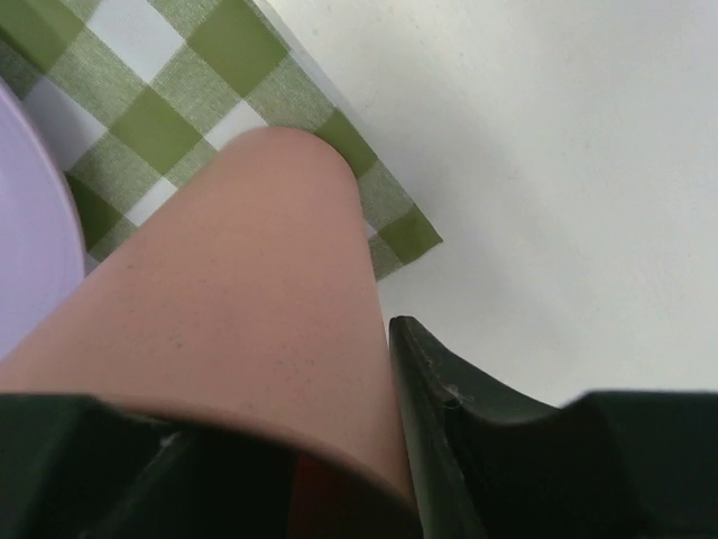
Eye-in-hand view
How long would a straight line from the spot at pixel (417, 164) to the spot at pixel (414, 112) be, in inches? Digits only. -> 0.8
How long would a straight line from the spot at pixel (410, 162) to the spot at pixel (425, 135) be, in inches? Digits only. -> 0.5
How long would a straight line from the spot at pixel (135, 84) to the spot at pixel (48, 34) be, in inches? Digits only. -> 1.1
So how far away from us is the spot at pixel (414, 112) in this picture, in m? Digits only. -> 0.176
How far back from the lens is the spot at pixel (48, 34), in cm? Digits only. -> 14.5
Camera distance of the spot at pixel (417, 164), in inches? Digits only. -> 7.3
